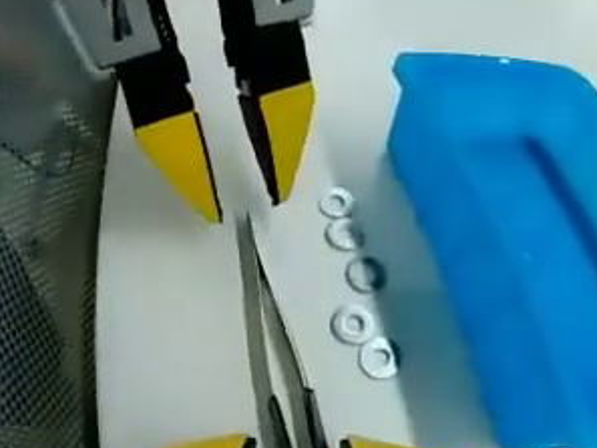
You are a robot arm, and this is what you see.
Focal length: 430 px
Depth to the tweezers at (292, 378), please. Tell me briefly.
141 millimetres or so.

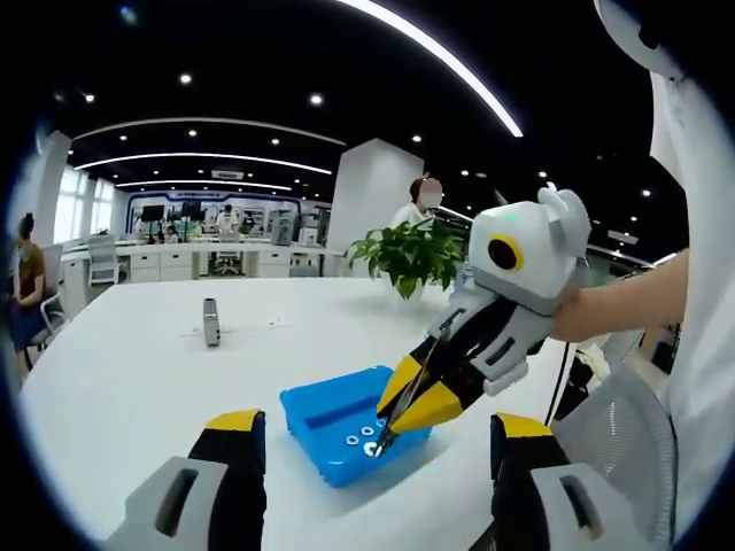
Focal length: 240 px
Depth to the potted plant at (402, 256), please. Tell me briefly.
750 millimetres or so.

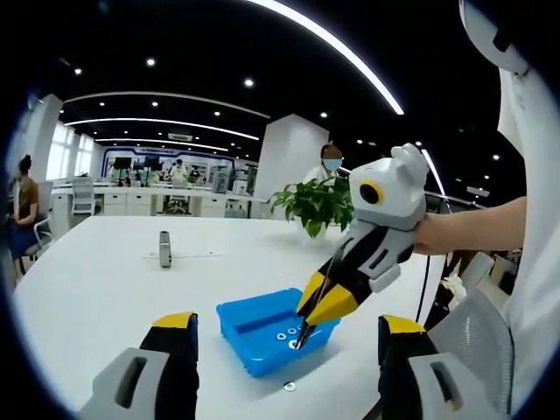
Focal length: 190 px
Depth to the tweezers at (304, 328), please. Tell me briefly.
156 millimetres or so.

